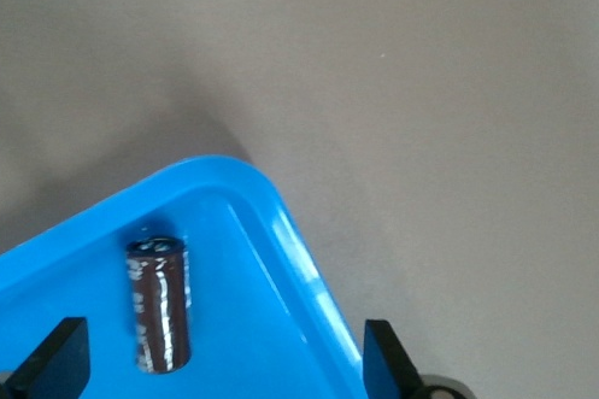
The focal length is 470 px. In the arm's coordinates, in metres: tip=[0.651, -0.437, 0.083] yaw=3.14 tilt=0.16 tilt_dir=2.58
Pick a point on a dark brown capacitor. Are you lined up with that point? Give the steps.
Dark brown capacitor: at (157, 259)
Spot straight below the gripper: (213, 258)
Offset right in the image ≈ -0.027 m
Offset up in the image ≈ 0.012 m
Image right, in the arm's axes = (cos(yaw), sin(yaw)) = (cos(3.14), sin(3.14)) = (-1.000, 0.002)
Image up, in the arm's axes = (-sin(yaw), cos(yaw)) = (-0.002, -1.000)
Move = offset right · image right + offset up · image up = -0.027 · (-1.000, 0.002) + 0.012 · (-0.002, -1.000) = (0.027, -0.012) m
New position = tip + move = (0.651, -0.437) + (0.027, -0.012) = (0.678, -0.449) m
Length of the move = √(0.027² + (-0.012)²) = 0.030 m
Lined up (within 0.02 m)? 0.030 ≥ 0.02, so no
